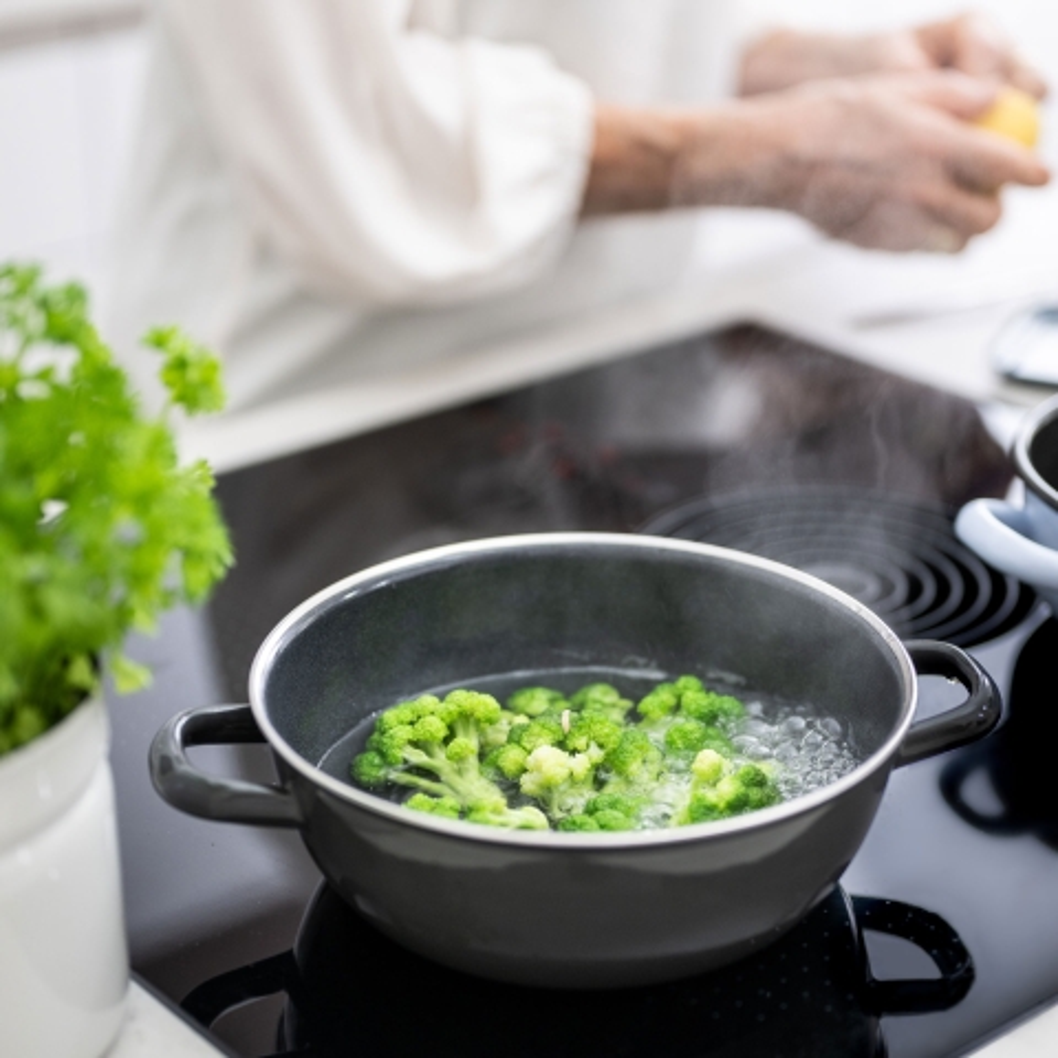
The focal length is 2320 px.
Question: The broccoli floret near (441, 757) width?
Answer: 47 mm

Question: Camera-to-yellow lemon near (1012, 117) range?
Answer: 1389 mm

